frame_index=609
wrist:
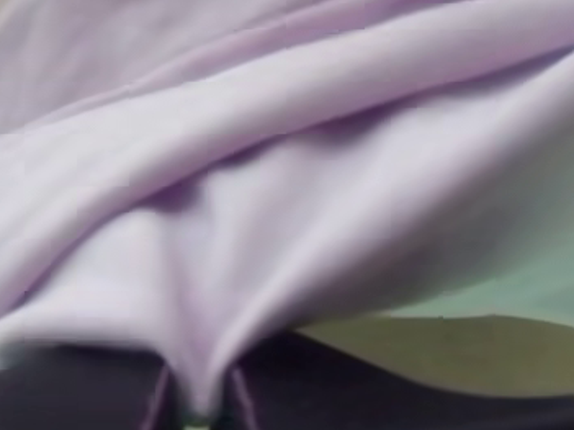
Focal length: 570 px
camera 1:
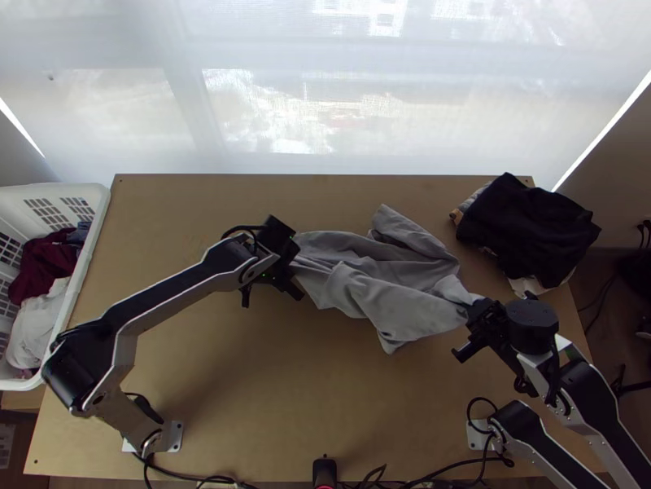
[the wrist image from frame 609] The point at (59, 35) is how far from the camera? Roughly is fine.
Roughly 18 centimetres.
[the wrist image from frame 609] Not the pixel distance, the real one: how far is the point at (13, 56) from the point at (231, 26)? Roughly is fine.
Looks like 8 centimetres.
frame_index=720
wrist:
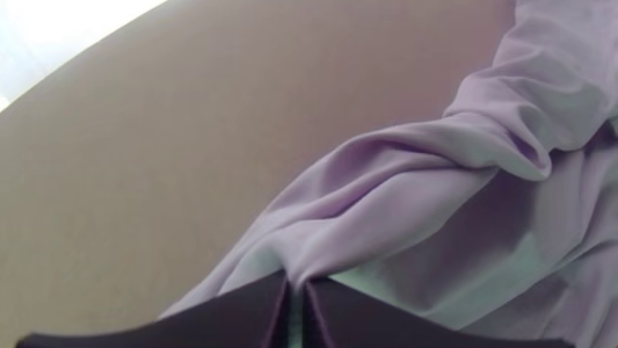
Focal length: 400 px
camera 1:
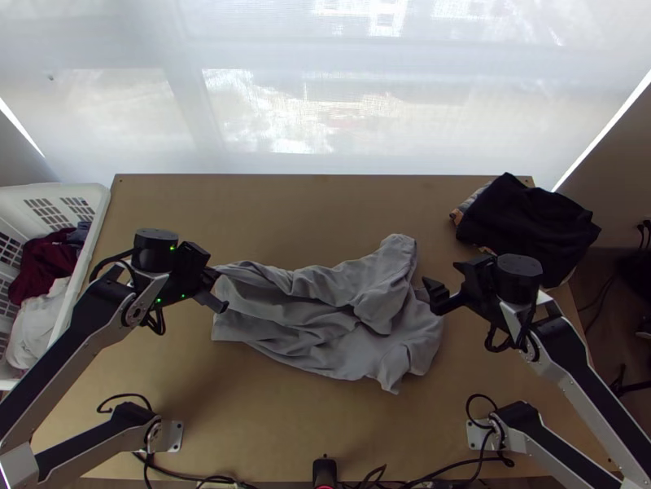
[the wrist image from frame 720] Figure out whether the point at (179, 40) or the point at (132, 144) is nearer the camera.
the point at (132, 144)
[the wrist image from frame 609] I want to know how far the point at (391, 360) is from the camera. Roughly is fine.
18 centimetres or so.
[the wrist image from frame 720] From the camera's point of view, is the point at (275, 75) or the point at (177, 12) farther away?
Probably the point at (177, 12).
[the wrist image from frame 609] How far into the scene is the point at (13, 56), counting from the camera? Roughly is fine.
Depth: 19 centimetres.
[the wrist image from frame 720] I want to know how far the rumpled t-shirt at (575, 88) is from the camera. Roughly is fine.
24 centimetres or so.
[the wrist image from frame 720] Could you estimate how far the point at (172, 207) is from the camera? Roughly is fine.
29 centimetres or so.
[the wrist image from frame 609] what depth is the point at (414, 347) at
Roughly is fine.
About 19 centimetres.
